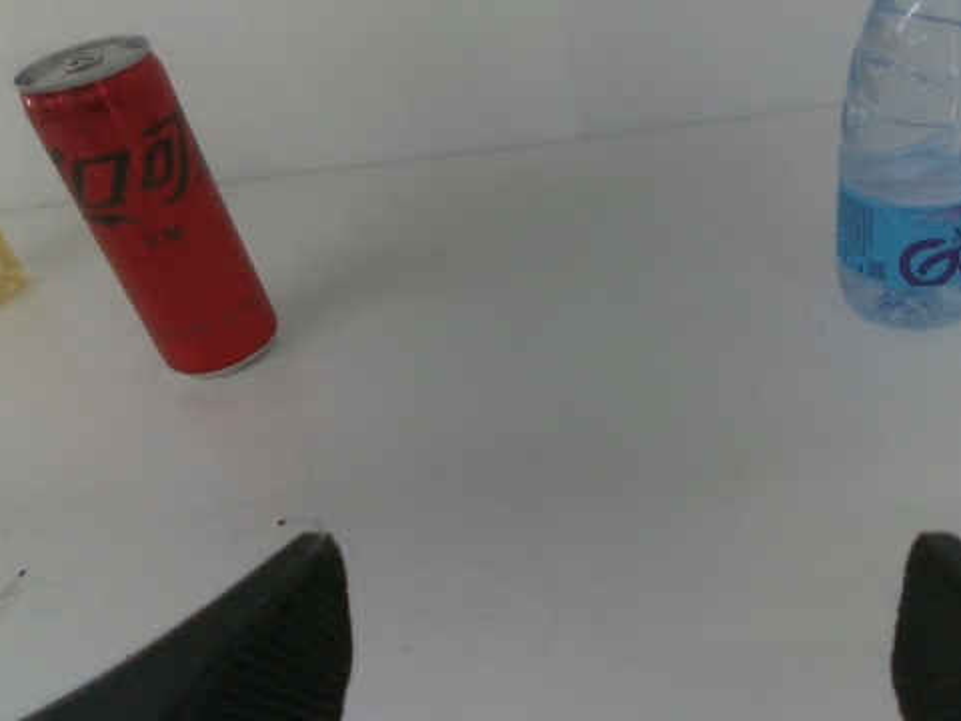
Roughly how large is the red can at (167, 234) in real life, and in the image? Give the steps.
Actual span ~ 15.5 cm
Endpoints: (73, 46), (235, 370)
Span in pixels = sqrt((235 - 73)**2 + (370 - 46)**2) = 362 px
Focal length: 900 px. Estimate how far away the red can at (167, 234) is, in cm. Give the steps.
Distance = focal length * actual span / span in pixels = 900 * 15.5 / 362 = 38.5 cm
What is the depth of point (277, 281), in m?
0.505
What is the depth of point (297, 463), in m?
0.378
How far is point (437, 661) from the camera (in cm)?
29.2
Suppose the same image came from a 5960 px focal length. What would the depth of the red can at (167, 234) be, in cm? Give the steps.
Distance = focal length * actual span / span in pixels = 5960 * 15.5 / 362 = 255.2 cm
